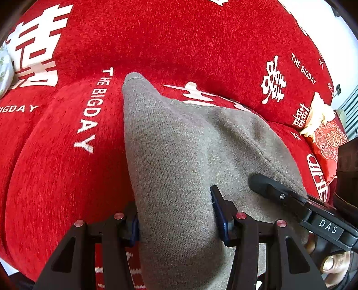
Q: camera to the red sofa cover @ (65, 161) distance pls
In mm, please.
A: Maybe 146 millimeters.
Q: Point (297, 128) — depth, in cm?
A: Point (297, 128) sits about 61.5 centimeters away.
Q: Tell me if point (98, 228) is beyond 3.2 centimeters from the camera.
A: Yes.
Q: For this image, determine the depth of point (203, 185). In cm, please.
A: 9.8 centimeters, roughly.
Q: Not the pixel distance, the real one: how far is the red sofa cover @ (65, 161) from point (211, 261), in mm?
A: About 202 millimeters, straight-line.
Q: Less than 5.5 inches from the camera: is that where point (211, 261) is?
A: Yes.
